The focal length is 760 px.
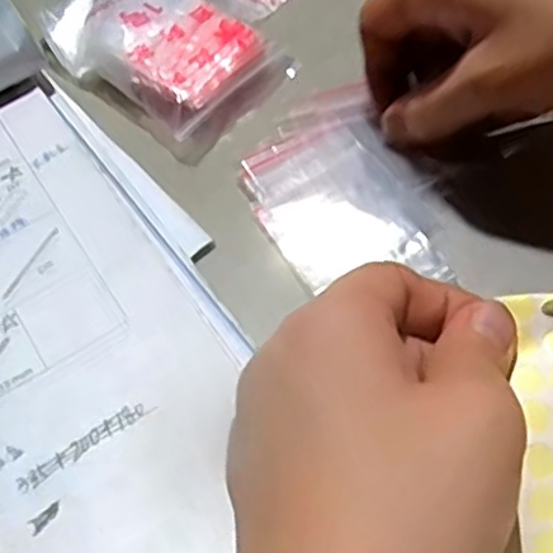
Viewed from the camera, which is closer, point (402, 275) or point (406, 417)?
point (406, 417)

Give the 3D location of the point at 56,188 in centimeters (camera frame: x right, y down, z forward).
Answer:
(-8.9, -3.6, 31.7)

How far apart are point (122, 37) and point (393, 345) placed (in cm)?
22.7

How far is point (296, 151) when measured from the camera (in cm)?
32.3

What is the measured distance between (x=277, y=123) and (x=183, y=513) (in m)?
0.171

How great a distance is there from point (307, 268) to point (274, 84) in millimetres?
105

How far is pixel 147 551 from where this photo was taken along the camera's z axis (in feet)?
0.770

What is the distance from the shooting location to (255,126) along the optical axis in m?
0.339

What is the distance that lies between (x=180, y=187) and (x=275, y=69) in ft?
0.255

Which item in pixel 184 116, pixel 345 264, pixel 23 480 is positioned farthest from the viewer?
pixel 184 116

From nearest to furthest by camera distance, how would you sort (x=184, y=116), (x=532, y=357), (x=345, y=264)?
(x=532, y=357) < (x=345, y=264) < (x=184, y=116)

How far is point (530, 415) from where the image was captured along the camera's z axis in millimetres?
221

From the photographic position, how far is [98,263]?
29.7 centimetres

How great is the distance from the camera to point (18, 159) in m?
0.327

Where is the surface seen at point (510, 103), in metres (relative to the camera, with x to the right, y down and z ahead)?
(0.083, -0.061, 0.269)

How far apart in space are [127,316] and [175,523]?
0.263 ft

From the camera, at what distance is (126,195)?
31.4cm

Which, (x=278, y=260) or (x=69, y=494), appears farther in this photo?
(x=278, y=260)

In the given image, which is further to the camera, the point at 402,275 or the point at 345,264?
the point at 345,264

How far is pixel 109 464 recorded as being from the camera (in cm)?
25.2

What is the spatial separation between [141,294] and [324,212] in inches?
3.14

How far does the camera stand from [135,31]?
35.2 centimetres

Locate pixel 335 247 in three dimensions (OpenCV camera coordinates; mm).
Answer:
(23, -11, 298)
